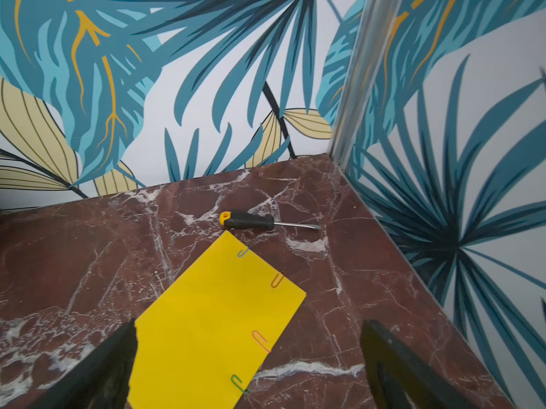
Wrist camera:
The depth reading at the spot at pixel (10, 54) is 25 centimetres.
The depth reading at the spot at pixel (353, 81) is 43 centimetres.
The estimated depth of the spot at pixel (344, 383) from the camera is 26 centimetres.
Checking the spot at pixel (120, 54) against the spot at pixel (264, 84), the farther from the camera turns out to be the spot at pixel (264, 84).
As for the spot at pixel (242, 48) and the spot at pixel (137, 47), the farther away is the spot at pixel (242, 48).
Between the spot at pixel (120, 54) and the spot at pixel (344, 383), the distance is 48 centimetres.
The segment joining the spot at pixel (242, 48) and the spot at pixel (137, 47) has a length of 15 centimetres.
